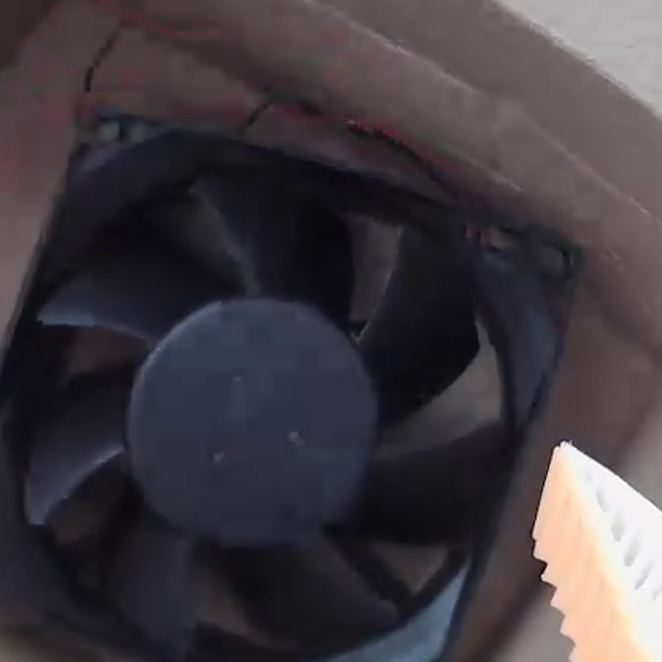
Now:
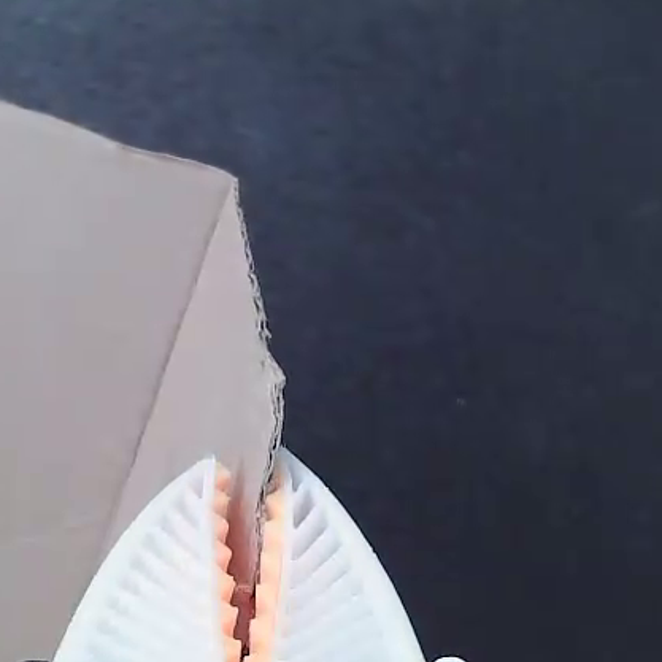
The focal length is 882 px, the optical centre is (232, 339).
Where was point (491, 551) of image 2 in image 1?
out of view
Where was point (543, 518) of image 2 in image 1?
out of view
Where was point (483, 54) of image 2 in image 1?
out of view
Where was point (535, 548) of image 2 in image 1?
out of view
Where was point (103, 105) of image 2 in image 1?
out of view
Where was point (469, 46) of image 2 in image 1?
out of view
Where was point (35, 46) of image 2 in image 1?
out of view
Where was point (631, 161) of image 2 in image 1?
out of view
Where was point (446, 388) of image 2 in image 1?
out of view
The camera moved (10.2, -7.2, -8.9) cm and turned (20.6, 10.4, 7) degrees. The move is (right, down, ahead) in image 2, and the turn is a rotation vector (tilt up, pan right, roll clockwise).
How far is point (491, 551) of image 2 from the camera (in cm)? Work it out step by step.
Same point in image 1: out of view, so can't triangulate
Estimated depth ≈ 28.7 cm
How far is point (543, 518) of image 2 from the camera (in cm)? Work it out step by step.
Same point in image 1: out of view, so can't triangulate
Estimated depth ≈ 29.1 cm
